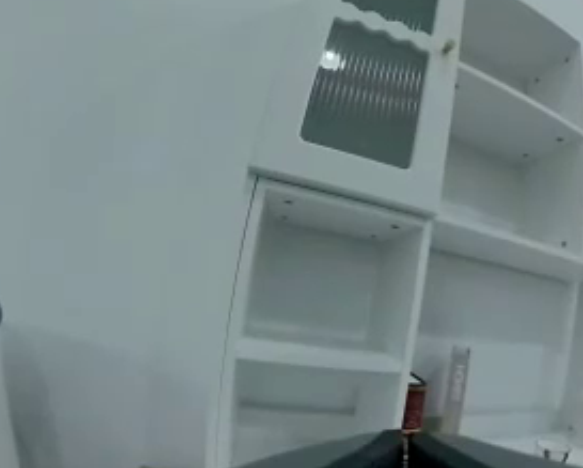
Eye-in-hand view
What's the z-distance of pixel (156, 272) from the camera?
28.7 inches

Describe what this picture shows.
A tilted view shows a mostly empty white shelving unit with a ribbed-glass door against a pale wall, with a few items on the lower right and dark shapes along the bottom edge.

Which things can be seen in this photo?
A white shelving unit with a ribbed-glass cabinet door, a dark red object, a pale upright object with lettering, a small clear object with a dark rim, and a plain pale wall.

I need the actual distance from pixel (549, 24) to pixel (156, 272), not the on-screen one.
45.5 inches

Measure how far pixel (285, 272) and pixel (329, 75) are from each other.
16.1 inches

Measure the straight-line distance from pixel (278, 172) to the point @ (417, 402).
17.3 inches

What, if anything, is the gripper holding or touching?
The gripper doesn't clearly appear to be holding anything; only dark shapes show at the bottom edge.

